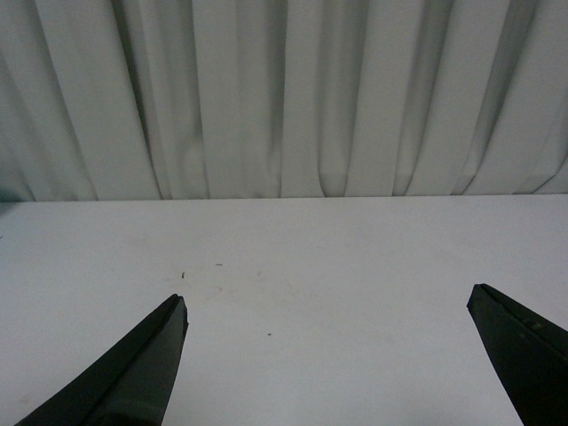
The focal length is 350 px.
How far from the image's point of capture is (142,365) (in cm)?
7.7

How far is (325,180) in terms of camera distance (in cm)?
65.2

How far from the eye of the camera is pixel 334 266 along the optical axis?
529mm

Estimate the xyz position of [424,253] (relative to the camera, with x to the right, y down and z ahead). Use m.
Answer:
(0.220, 0.057, 0.553)

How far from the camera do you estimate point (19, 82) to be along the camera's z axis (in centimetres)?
52.5

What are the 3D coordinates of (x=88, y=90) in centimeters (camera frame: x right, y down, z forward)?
(-30.0, -19.5, 53.7)

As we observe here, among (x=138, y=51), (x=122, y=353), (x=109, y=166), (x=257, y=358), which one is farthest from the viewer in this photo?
(x=109, y=166)

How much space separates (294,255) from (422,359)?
9.36 inches

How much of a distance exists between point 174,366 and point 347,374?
322 millimetres

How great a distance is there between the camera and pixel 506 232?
601 millimetres

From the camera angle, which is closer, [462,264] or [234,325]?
[234,325]

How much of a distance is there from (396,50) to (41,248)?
628 millimetres

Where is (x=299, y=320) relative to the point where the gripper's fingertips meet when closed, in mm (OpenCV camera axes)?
(11, 106, 337)

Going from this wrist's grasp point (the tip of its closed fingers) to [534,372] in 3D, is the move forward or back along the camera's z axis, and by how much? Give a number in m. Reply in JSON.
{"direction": "back", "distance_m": 0.024}

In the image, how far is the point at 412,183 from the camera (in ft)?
2.141

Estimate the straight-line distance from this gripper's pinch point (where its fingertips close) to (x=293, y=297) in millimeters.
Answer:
384

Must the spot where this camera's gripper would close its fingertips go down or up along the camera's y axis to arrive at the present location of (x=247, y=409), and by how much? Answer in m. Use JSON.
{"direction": "down", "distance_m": 0.163}

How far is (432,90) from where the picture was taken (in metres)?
0.570

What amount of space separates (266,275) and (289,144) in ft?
0.733

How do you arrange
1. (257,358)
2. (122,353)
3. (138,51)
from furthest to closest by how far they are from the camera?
(138,51)
(257,358)
(122,353)

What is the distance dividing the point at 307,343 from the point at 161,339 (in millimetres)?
348

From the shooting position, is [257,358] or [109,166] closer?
[257,358]

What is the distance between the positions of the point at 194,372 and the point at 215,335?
0.174 ft

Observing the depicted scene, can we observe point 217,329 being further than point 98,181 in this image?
No

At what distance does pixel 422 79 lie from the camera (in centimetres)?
55.7

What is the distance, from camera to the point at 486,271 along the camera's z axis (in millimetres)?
514

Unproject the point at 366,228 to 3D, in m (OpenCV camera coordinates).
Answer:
(0.141, 0.019, 0.611)
